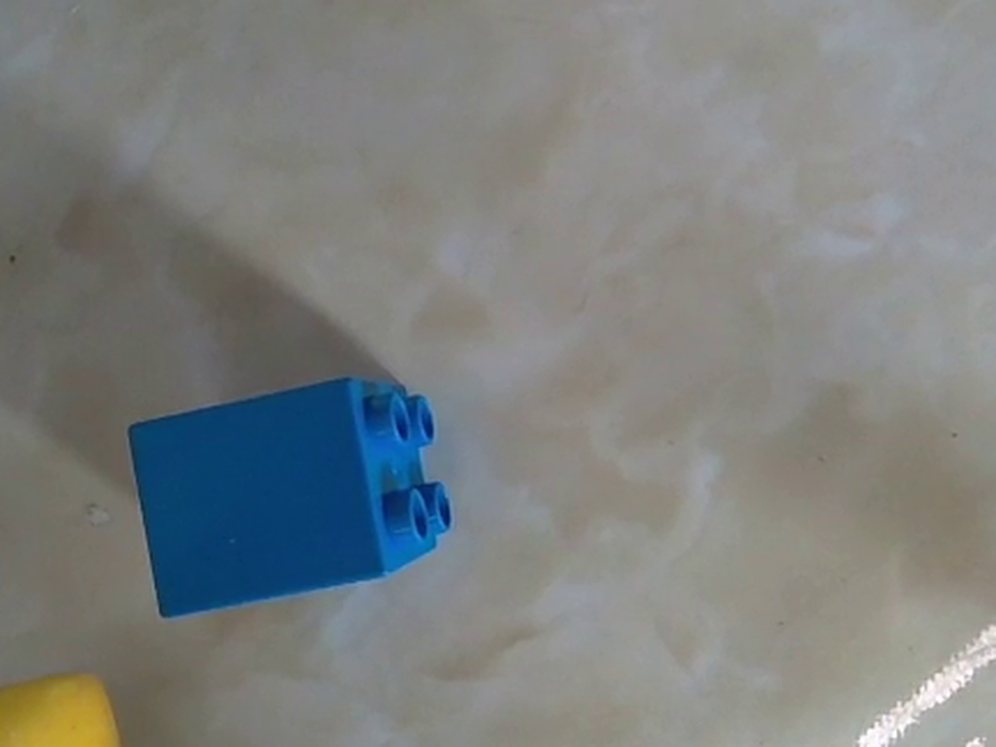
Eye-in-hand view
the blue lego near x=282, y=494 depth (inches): 5.6
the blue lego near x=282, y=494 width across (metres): 0.031
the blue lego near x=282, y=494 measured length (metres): 0.046
